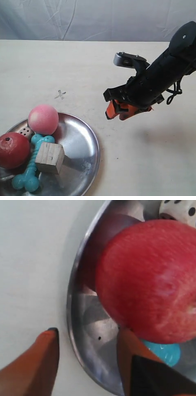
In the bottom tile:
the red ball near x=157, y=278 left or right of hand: Right.
